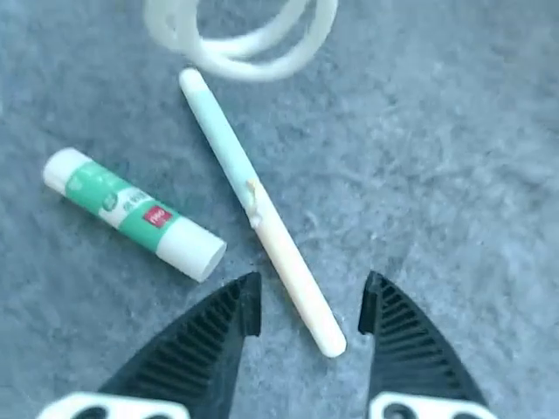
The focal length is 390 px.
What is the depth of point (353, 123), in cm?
18.8
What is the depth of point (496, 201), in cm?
18.0
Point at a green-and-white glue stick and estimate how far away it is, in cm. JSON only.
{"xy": [132, 214], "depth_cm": 16.0}
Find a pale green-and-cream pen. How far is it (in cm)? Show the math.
Pixel: (258, 210)
Endpoints: (184, 70), (338, 355)
Apparent size = sqrt((338 - 184)^2 + (355 - 70)^2) = 324 px
Actual size: about 14.5 cm
Depth = focal length * actual size / apparent size = 390 * 14.5 / 324 = 17.5 cm
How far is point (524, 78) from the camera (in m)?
0.193
